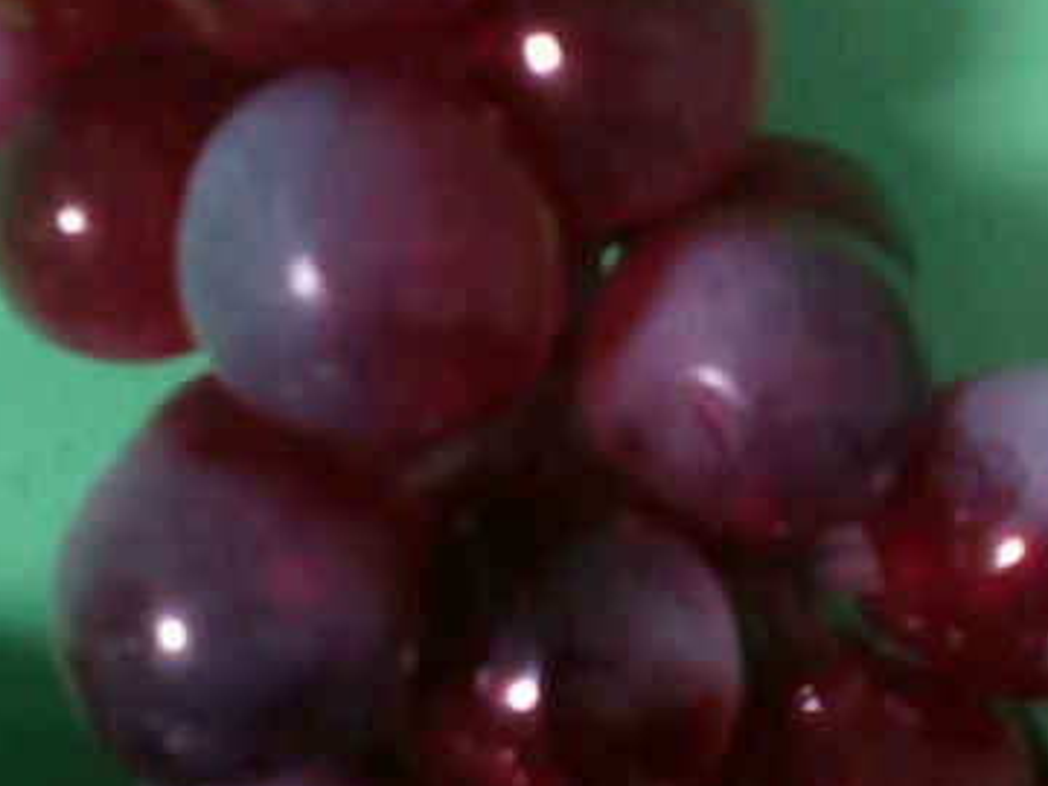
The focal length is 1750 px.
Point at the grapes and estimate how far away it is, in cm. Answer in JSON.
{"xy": [391, 304], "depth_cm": 7.9}
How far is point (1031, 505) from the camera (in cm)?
8.9
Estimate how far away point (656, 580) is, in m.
0.087
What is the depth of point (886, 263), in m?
0.091
